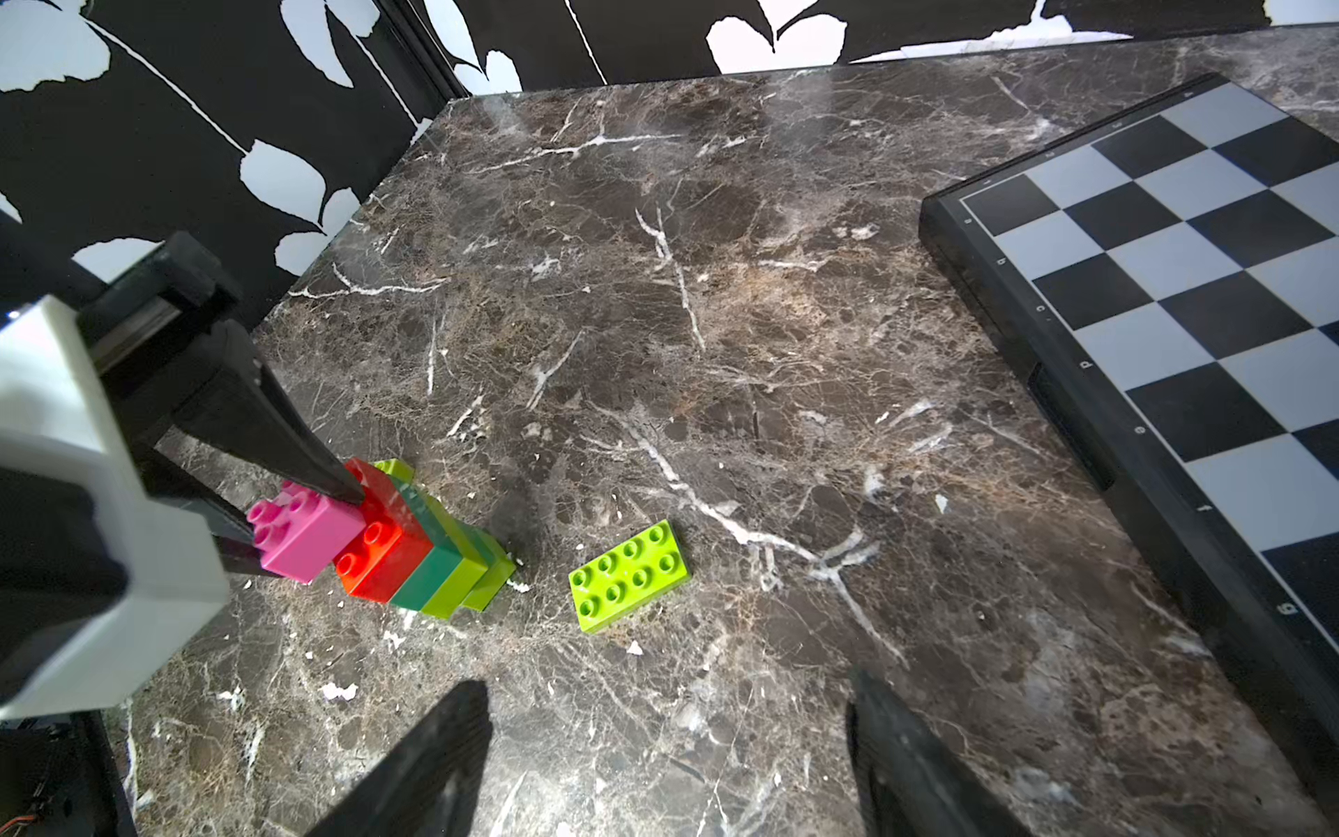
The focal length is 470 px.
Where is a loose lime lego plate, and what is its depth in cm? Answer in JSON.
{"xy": [630, 575], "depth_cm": 25.1}
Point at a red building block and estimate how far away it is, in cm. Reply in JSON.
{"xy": [406, 559], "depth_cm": 21.0}
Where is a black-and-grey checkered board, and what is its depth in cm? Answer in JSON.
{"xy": [1196, 291], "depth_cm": 19.6}
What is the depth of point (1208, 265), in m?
0.20
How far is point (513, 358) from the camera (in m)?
0.38
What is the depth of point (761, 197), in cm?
36.1
